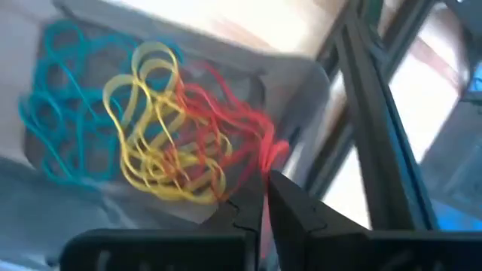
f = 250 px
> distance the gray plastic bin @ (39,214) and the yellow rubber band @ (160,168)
About 4.0 inches.
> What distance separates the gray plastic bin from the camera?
About 7.7 inches.
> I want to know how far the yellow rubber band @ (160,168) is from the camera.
About 8.3 inches.
